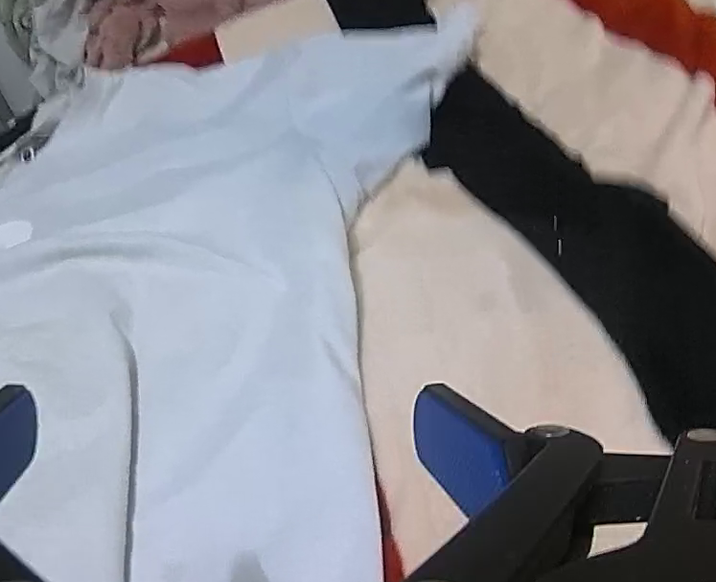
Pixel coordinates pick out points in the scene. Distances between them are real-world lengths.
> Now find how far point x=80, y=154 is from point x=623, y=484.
54.1 centimeters.
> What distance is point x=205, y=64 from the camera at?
63.6 centimeters.
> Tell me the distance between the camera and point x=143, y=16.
115.5 centimeters.
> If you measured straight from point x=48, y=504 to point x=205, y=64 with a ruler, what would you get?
47.3 centimeters.
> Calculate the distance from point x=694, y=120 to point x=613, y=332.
17.4 centimeters.
